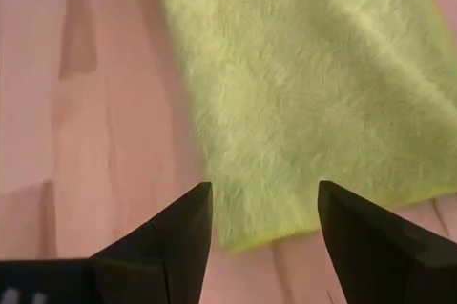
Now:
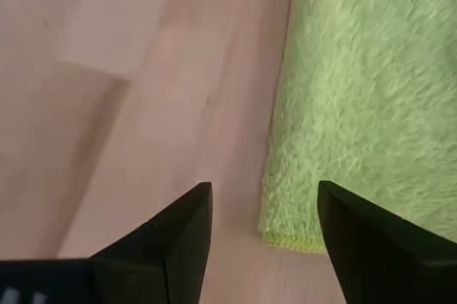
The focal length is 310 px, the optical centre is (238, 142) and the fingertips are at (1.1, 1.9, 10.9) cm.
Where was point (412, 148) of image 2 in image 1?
[317, 118]
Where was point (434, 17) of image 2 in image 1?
[291, 0]
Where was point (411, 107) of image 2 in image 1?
[302, 85]
